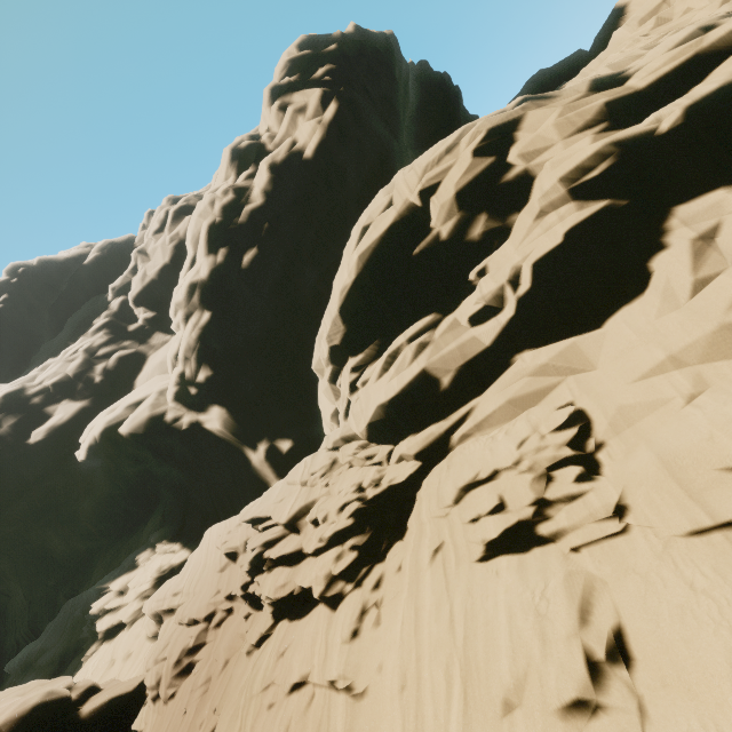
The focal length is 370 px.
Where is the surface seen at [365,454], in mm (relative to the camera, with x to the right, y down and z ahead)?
(-24, 3693, 15250)

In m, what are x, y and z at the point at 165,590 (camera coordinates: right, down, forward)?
(-11.68, 13.08, 21.30)

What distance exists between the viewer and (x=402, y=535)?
487 inches

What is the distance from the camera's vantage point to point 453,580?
9438 millimetres

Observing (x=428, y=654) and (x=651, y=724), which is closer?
(x=651, y=724)

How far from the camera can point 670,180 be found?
10281 mm

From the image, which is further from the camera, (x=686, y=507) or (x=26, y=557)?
(x=26, y=557)

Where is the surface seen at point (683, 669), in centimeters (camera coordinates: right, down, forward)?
(494, 473, 570)

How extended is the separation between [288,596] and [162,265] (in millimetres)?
48570

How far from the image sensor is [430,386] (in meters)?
14.1

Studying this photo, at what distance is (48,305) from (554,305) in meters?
83.4

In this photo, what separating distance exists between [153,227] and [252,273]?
31561mm

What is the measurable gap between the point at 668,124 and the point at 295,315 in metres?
27.2

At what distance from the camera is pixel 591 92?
12805 mm

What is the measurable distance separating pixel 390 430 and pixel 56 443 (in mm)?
42195

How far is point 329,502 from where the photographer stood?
46.7 feet

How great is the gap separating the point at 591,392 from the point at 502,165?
8.99 m

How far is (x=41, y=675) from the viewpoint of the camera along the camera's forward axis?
28031mm

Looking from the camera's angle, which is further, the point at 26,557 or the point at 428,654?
the point at 26,557

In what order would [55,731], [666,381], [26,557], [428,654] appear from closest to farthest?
[428,654] < [666,381] < [55,731] < [26,557]

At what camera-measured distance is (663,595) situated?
661 cm

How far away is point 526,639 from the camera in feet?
22.9

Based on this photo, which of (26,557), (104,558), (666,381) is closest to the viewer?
(666,381)
